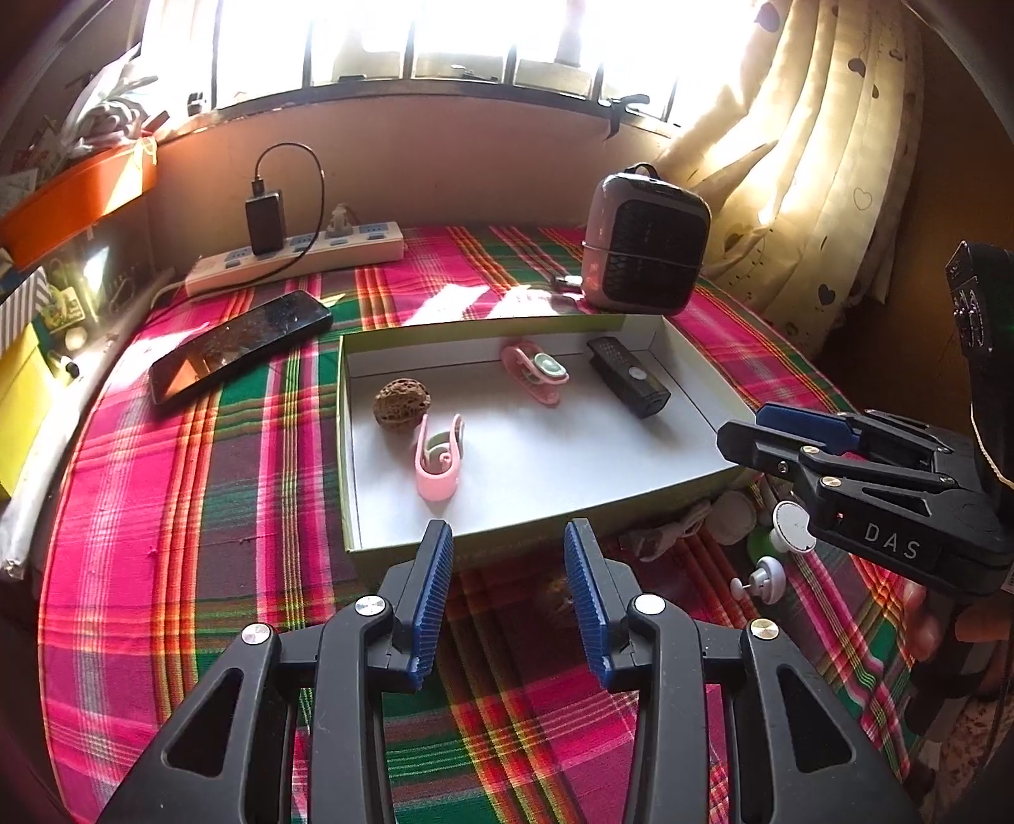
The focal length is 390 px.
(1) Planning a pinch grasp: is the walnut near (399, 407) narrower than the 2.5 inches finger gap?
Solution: yes
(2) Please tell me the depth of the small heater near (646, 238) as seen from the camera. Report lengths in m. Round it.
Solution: 0.29 meters
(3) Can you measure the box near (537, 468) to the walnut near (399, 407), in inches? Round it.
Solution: 3 inches
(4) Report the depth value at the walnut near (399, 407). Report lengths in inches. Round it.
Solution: 8 inches
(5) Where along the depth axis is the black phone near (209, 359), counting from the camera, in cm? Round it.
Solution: 23 centimeters
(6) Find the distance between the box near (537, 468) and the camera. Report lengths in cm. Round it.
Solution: 21 centimeters
